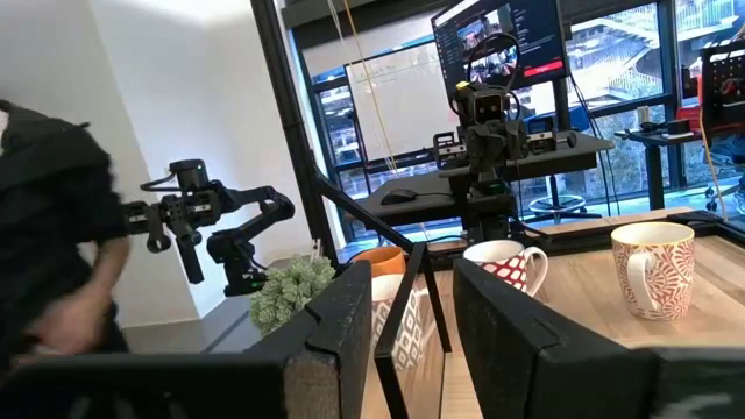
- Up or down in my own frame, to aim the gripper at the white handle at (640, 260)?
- Down.
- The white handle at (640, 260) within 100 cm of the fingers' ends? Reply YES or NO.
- YES.
